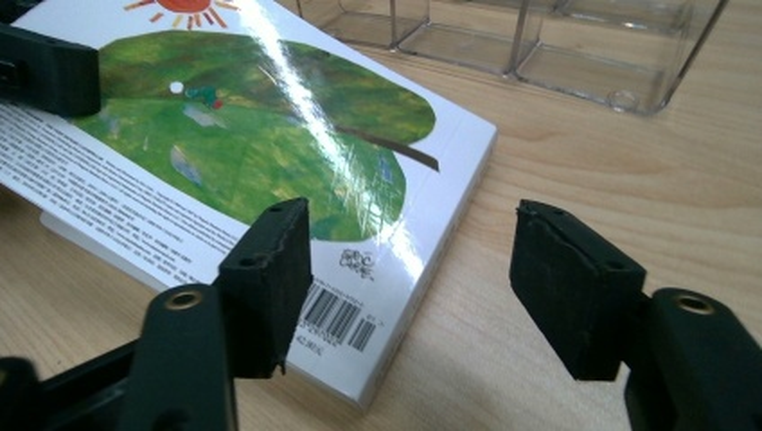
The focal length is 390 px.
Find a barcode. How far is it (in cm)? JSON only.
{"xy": [331, 313], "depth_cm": 12.6}
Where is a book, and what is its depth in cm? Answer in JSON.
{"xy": [256, 117], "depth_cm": 15.7}
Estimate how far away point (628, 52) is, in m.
0.246
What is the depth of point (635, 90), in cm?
21.6
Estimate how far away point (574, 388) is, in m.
0.122
